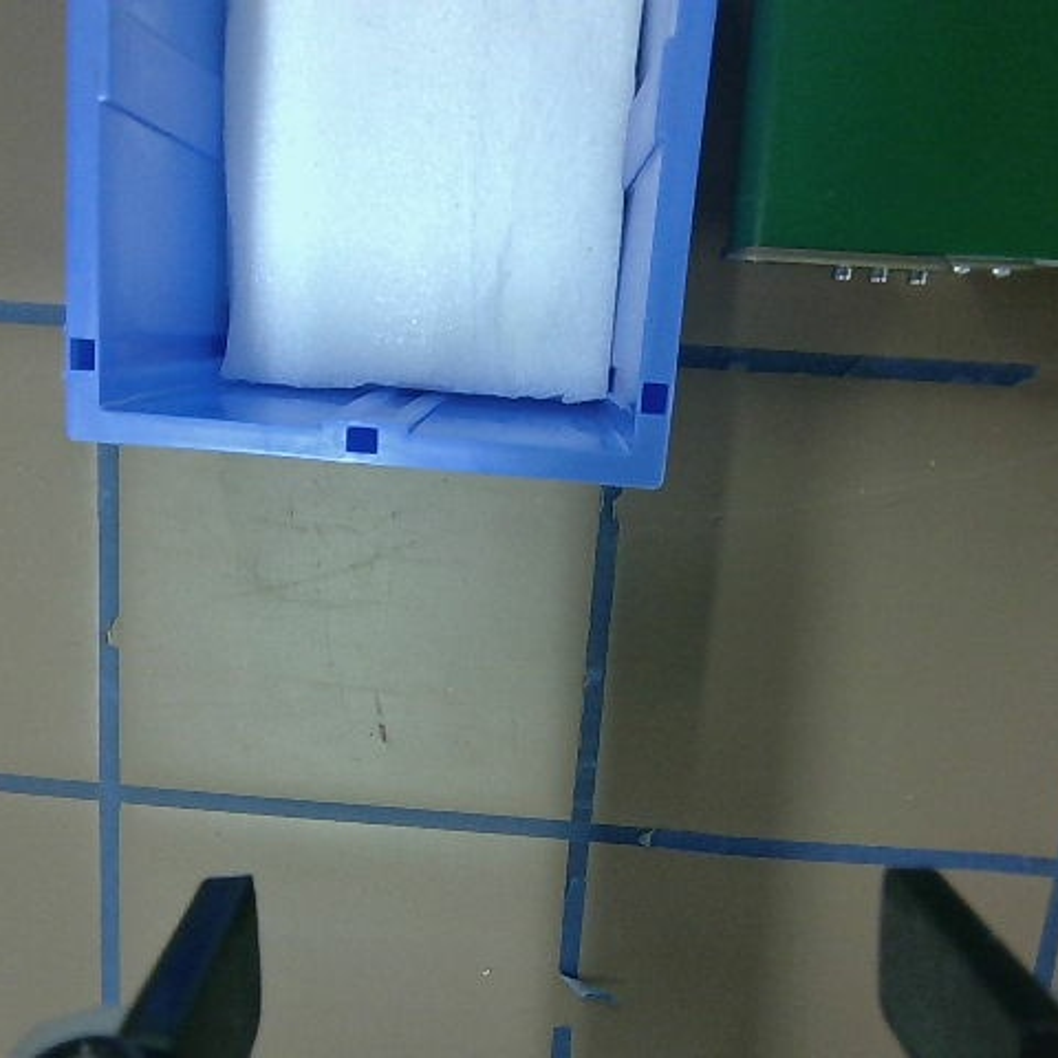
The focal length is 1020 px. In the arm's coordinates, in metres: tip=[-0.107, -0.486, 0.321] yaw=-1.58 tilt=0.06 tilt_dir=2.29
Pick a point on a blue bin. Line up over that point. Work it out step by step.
Blue bin: pixel (146, 320)
Going straight down, the gripper lands at: (542, 548)
Error right in the image ~ -0.144 m
Error up in the image ~ 0.104 m
Image right, in the arm's axes = (cos(yaw), sin(yaw)) = (cos(-1.58), sin(-1.58)) = (-0.009, -1.000)
Image up, in the arm's axes = (-sin(yaw), cos(yaw)) = (1.000, -0.009)
Move = error right * image right + error up * image up = -0.144 * (-0.009, -1.000) + 0.104 * (1.000, -0.009) = (0.105, 0.143) m
Goal = tip + move = (-0.107, -0.486) + (0.105, 0.143) = (-0.002, -0.343) m
Length of the move = sqrt(0.105**2 + 0.143**2) = 0.177 m
Lined up before the move (within 0.02 m)? 0.177 >= 0.02, so no
